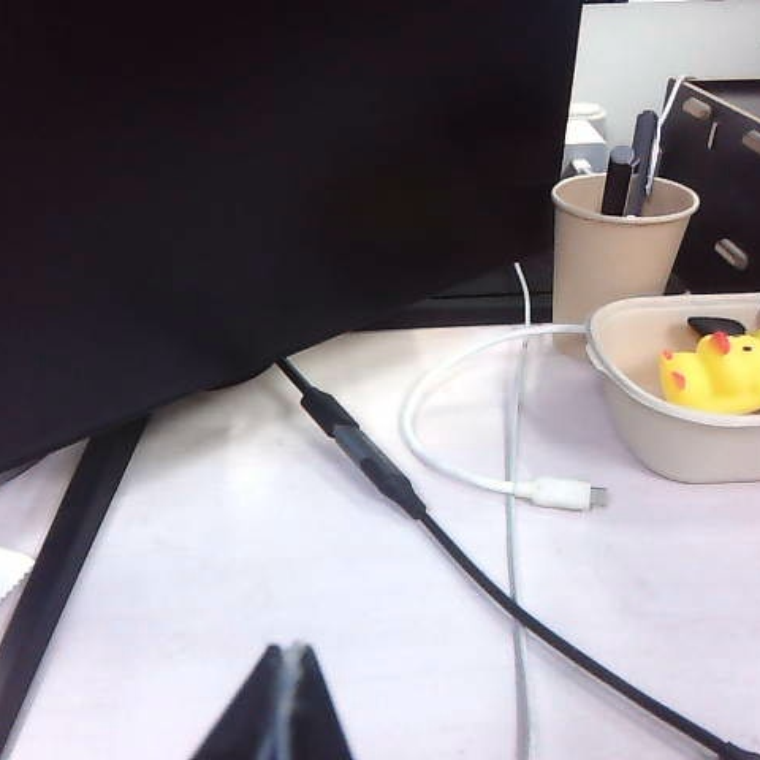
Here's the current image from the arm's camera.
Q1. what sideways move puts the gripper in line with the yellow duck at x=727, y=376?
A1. 17.6 centimeters right.

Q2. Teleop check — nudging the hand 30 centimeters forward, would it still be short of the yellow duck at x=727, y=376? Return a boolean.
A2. False

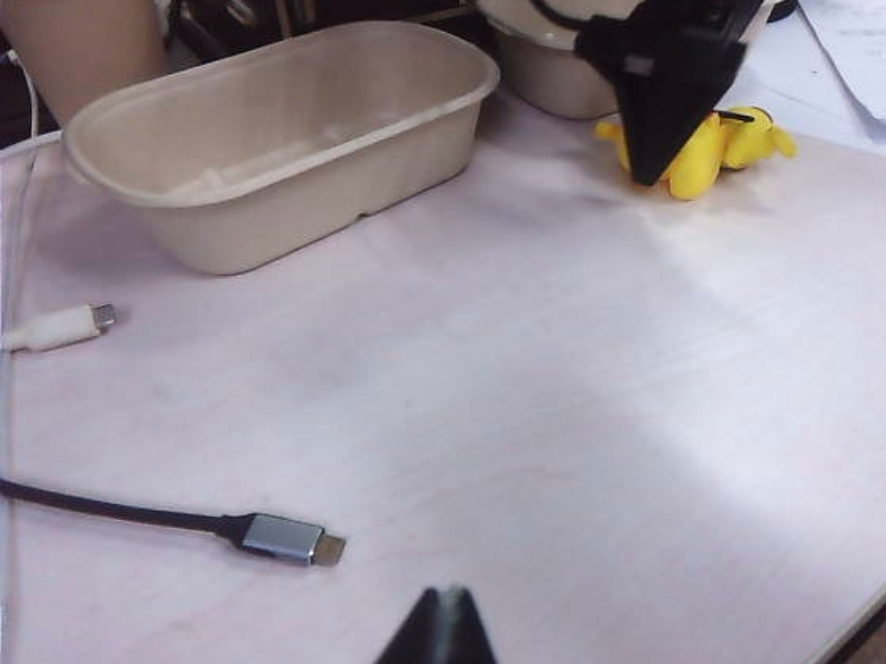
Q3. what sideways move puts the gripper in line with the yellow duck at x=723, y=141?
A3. 10.1 centimeters right.

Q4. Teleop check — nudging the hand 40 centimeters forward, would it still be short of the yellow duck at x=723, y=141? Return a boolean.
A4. False

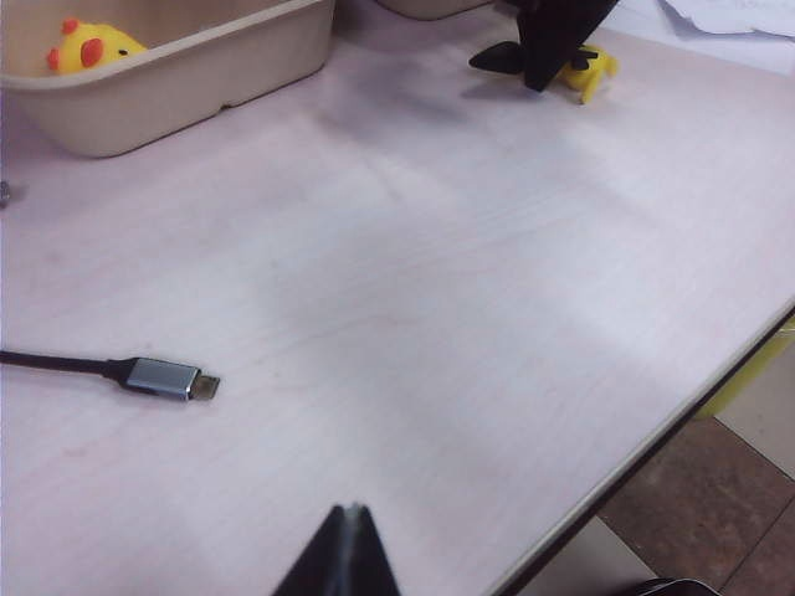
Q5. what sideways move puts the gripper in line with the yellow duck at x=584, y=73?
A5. 10.0 centimeters right.

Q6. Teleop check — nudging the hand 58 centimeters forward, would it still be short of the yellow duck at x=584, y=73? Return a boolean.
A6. False

